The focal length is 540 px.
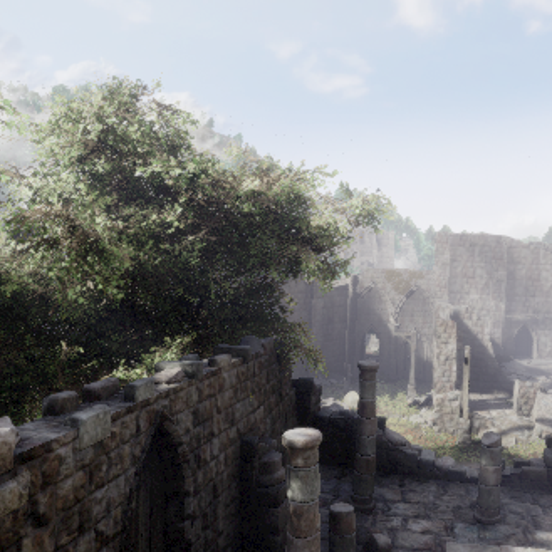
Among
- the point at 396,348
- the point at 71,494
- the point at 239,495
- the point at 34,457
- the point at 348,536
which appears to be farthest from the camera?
the point at 396,348

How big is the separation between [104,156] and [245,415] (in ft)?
22.4

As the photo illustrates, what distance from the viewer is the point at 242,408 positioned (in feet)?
43.0

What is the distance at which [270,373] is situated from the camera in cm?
1482

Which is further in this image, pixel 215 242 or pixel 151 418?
pixel 215 242

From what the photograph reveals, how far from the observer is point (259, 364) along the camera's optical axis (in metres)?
14.0

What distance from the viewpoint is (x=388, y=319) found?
48.3m

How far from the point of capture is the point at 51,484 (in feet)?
23.5

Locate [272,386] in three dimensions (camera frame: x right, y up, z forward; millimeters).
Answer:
(48, -2932, 14994)

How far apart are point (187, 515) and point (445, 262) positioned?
4037cm

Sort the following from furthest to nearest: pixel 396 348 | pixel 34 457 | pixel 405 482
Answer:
1. pixel 396 348
2. pixel 405 482
3. pixel 34 457

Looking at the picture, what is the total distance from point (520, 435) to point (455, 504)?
13174 mm

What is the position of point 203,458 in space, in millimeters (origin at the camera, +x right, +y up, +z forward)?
(-1260, -3482, 11160)

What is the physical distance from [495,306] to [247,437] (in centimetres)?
3818

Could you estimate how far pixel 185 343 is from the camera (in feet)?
45.5

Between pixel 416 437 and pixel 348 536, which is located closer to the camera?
pixel 348 536

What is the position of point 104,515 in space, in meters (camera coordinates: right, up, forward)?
(-2.22, -3.23, 8.22)

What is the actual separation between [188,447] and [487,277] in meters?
41.1

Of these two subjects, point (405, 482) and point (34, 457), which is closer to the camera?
point (34, 457)

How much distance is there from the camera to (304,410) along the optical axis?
59.8ft

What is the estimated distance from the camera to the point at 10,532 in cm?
663

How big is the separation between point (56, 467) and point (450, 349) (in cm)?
2858

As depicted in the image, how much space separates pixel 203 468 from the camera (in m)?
11.2
